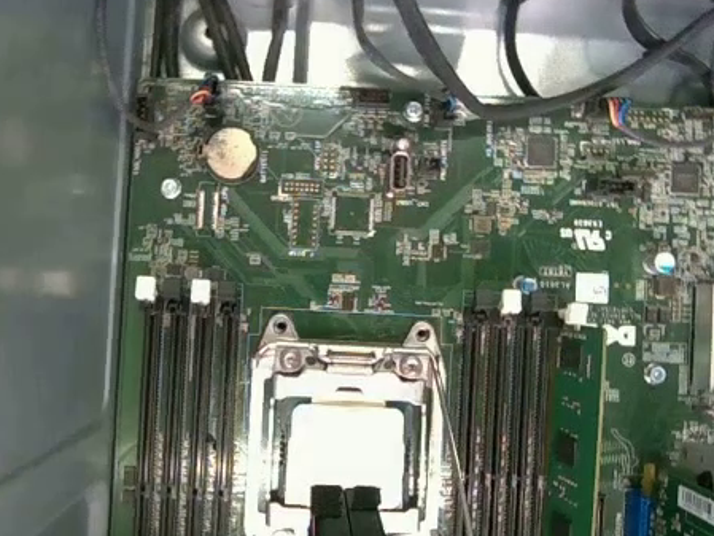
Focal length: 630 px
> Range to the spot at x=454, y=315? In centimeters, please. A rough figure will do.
Around 25cm.
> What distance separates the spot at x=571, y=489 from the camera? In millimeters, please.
231mm, roughly.
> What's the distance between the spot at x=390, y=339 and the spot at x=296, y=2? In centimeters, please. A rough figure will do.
Around 15cm, point to point.
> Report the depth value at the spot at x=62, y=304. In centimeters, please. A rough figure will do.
Roughly 19cm from the viewpoint.
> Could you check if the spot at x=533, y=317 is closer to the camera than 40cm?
yes
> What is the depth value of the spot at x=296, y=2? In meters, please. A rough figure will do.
It's roughly 0.27m from the lens.
